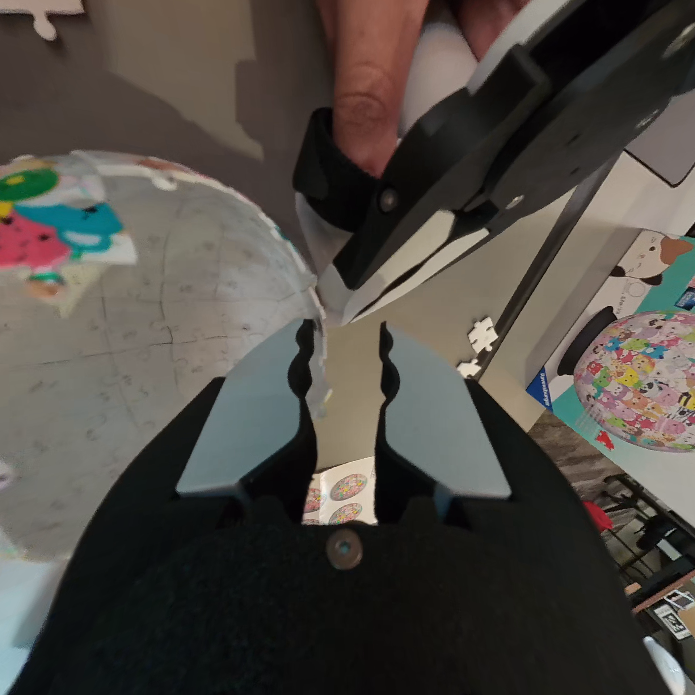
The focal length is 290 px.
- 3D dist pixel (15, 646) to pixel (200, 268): 17 in
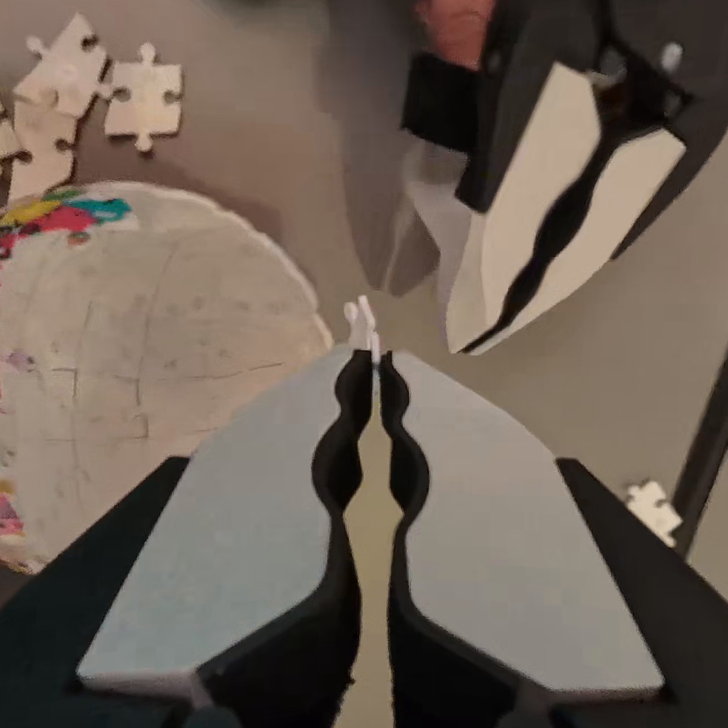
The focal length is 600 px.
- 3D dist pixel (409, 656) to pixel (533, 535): 1 in
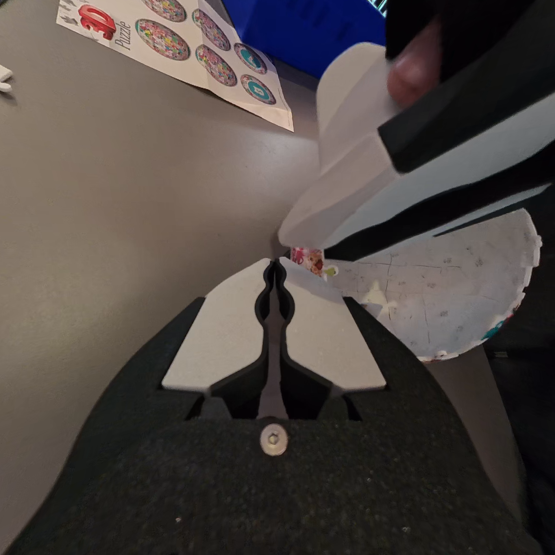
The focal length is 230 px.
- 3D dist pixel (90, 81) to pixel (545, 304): 20 in
